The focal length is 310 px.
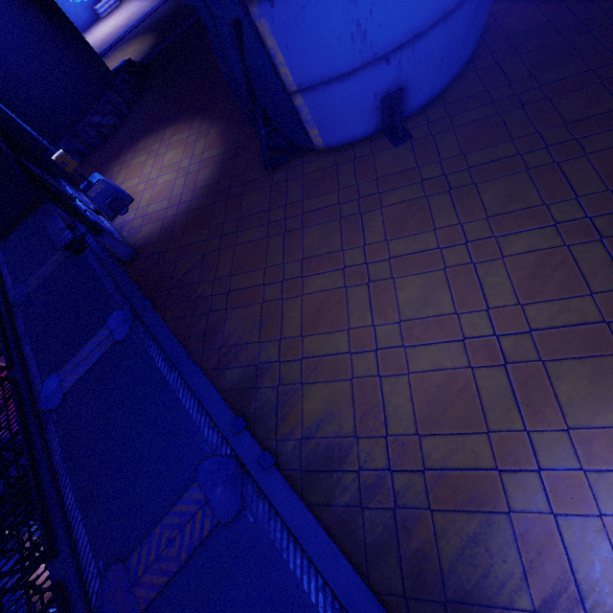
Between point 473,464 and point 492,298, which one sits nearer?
point 473,464

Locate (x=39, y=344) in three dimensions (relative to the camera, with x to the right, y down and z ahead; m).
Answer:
(-7.53, 1.07, 8.66)

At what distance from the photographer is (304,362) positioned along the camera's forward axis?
5453mm

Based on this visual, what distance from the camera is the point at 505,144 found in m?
6.07

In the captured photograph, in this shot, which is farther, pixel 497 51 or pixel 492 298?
pixel 497 51

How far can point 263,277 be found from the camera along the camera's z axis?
6.70 metres

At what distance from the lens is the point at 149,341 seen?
719cm

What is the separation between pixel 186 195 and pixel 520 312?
899cm

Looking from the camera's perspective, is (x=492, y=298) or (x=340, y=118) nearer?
(x=492, y=298)

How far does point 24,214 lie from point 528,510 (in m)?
18.6

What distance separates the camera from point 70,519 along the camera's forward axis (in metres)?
5.79

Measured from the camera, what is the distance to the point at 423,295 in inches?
206

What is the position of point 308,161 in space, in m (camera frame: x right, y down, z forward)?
(0.06, -3.78, 7.98)

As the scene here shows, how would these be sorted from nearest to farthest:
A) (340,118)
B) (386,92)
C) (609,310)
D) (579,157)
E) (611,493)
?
(611,493) < (609,310) < (579,157) < (386,92) < (340,118)

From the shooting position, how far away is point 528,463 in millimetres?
3791

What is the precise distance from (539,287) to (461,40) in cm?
553

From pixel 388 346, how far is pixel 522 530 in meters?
2.71

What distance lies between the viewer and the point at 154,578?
188 inches

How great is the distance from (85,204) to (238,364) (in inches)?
328

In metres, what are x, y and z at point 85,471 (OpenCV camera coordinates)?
(-4.43, 3.32, 6.16)

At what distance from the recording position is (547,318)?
4.43 meters

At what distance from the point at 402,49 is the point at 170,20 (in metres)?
21.0

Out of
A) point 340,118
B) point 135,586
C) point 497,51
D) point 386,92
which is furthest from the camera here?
point 497,51
